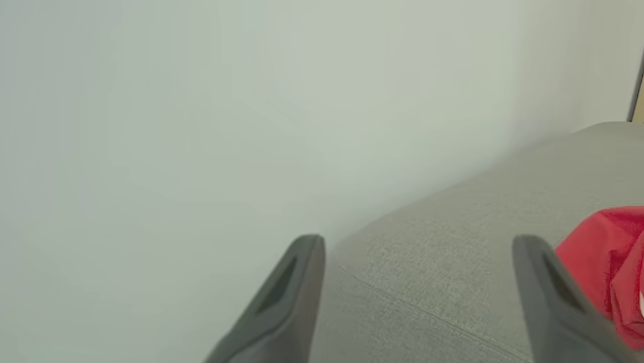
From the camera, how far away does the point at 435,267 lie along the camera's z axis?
44.1cm

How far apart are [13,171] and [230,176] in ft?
0.614

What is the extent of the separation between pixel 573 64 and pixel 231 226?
958 mm

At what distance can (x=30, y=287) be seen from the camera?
0.445 m

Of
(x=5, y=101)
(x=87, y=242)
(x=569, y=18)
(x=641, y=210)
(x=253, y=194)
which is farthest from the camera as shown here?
(x=569, y=18)

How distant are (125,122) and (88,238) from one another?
4.23 inches

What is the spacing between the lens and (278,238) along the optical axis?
611mm

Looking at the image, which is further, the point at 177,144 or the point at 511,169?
the point at 511,169

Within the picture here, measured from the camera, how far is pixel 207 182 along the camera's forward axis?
0.523 metres

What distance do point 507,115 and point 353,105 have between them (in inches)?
17.60

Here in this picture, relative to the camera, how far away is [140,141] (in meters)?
0.466

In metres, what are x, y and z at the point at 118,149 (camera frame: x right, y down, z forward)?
(-0.173, -0.027, 0.457)

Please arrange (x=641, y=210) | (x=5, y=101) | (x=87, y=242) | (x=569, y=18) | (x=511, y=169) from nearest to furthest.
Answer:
(x=641, y=210) < (x=5, y=101) < (x=87, y=242) < (x=511, y=169) < (x=569, y=18)

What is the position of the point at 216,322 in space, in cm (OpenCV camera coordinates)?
(-11.9, 16.5, 59.0)

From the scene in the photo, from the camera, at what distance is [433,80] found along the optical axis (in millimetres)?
720

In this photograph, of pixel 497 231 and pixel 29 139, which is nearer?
pixel 29 139

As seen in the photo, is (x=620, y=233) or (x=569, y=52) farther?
(x=569, y=52)

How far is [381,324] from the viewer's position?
17.02 inches

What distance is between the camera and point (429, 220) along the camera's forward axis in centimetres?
52.6

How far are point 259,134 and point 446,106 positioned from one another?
35.7 cm

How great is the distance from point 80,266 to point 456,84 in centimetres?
57.3

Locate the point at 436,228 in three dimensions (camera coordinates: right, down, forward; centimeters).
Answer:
(12.4, 5.2, 50.3)

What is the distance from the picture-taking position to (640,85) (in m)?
1.615
